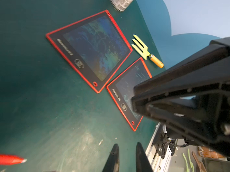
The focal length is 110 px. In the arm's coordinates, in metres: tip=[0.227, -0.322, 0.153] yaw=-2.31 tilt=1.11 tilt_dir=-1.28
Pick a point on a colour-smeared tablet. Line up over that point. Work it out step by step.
Colour-smeared tablet: pixel (91, 50)
Where the gripper would land: (68, 139)
Offset right in the image: about 0.014 m
Offset up in the image: about 0.181 m
Image right, in the arm's axes = (cos(yaw), sin(yaw)) = (cos(-2.31), sin(-2.31)) = (-0.674, -0.739)
Image up, in the arm's axes = (-sin(yaw), cos(yaw)) = (0.739, -0.674)
Move = offset right * image right + offset up * image up = 0.014 * (-0.674, -0.739) + 0.181 * (0.739, -0.674) = (0.124, -0.132) m
New position = tip + move = (0.227, -0.322) + (0.124, -0.132) = (0.351, -0.454) m
Distance to move = sqrt(0.124^2 + (-0.132)^2) = 0.181 m
Lined up before the move (within 0.02 m)? 0.181 >= 0.02, so no
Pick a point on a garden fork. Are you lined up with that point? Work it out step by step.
Garden fork: pixel (144, 50)
Where the gripper would land: (68, 139)
Offset right in the image: about 0.226 m
Offset up in the image: about 0.301 m
Image right, in the arm's axes = (cos(yaw), sin(yaw)) = (cos(-2.31), sin(-2.31)) = (-0.674, -0.739)
Image up, in the arm's axes = (-sin(yaw), cos(yaw)) = (0.739, -0.674)
Move = offset right * image right + offset up * image up = 0.226 * (-0.674, -0.739) + 0.301 * (0.739, -0.674) = (0.070, -0.370) m
New position = tip + move = (0.227, -0.322) + (0.070, -0.370) = (0.297, -0.692) m
Distance to move = sqrt(0.070^2 + (-0.370)^2) = 0.377 m
Lined up (within 0.02 m)? 0.377 >= 0.02, so no
